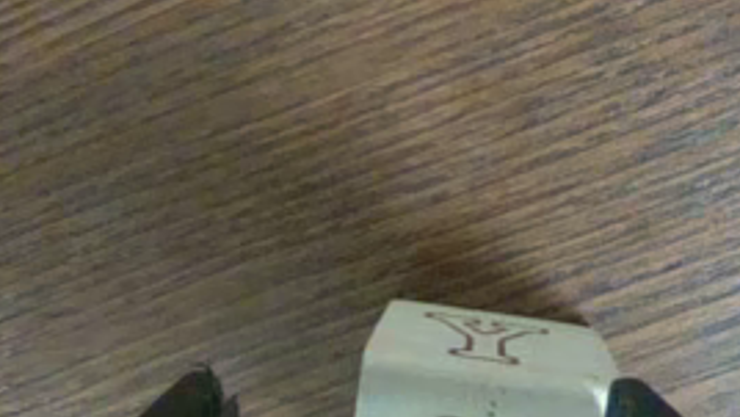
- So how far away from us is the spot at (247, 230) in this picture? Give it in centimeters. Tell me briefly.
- The distance between the lens and the spot at (247, 230) is 13.9 cm.
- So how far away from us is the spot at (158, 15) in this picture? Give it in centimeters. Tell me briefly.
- The distance between the lens and the spot at (158, 15) is 13.7 cm.
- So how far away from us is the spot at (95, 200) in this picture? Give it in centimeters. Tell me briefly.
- The distance between the lens and the spot at (95, 200) is 14.2 cm.
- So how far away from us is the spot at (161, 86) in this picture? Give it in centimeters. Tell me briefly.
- The distance between the lens and the spot at (161, 86) is 13.8 cm.
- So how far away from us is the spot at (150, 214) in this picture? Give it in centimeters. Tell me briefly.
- The distance between the lens and the spot at (150, 214) is 14.1 cm.
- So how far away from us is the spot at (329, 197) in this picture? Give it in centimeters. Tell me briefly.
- The distance between the lens and the spot at (329, 197) is 13.7 cm.
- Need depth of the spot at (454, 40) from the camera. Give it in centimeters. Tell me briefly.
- The camera sees the spot at (454, 40) at a depth of 13.2 cm.
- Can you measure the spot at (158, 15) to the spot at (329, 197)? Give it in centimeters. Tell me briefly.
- The 3D distance between the spot at (158, 15) and the spot at (329, 197) comes to 3.9 cm.
